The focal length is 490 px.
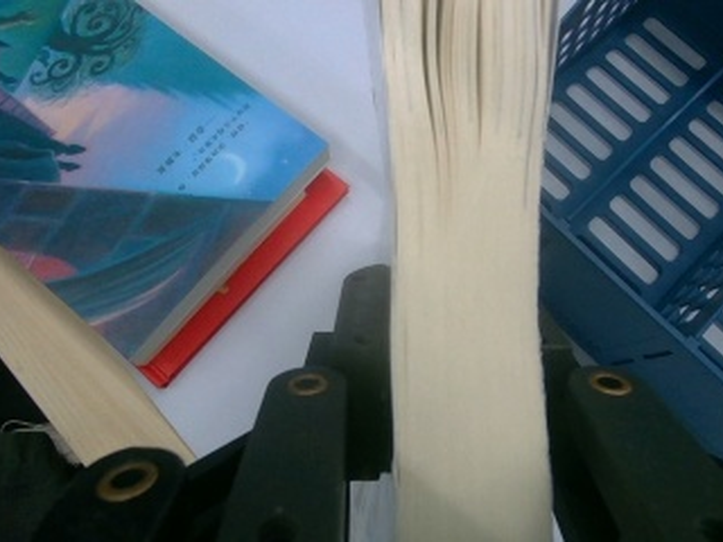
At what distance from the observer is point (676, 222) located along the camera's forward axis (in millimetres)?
333

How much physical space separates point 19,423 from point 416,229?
0.440 m

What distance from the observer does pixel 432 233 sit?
0.074 meters

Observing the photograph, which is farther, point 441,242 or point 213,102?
point 213,102

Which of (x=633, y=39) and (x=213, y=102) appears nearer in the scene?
(x=213, y=102)

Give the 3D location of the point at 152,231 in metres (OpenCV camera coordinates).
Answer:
(-0.120, -0.023, 0.288)

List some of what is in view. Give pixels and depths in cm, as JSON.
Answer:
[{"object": "blue rack", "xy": [694, 204], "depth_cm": 33.6}]

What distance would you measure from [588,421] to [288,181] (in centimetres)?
25.4

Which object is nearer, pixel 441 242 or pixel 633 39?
pixel 441 242

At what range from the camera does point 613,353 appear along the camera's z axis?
0.937 ft

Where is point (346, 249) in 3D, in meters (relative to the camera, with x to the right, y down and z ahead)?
(-0.009, -0.014, 0.332)

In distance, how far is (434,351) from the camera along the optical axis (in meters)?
0.070

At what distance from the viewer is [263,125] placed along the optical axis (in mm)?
302

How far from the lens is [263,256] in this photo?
1.048ft

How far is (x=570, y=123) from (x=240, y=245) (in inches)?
9.86

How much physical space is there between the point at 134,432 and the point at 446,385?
0.303 meters

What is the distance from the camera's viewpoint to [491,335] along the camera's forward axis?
0.230 ft

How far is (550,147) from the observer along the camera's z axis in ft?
1.141
